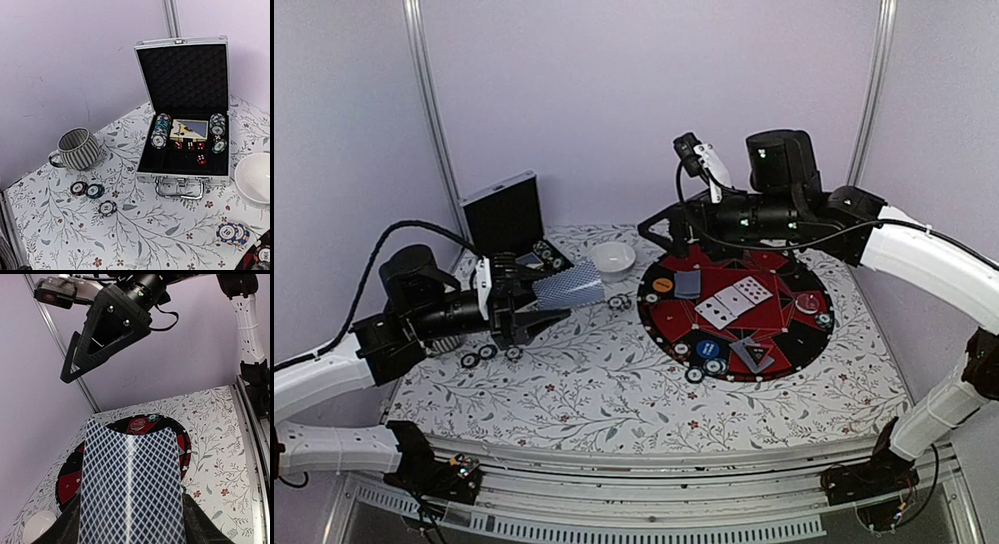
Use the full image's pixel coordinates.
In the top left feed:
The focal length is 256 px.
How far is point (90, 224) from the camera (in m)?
0.525
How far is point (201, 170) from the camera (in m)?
0.511
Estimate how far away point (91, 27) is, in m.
0.631
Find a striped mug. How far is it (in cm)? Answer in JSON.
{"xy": [78, 149], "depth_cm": 58.7}
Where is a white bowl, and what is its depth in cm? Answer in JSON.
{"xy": [264, 177], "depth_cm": 47.2}
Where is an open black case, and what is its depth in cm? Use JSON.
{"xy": [184, 116], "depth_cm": 65.3}
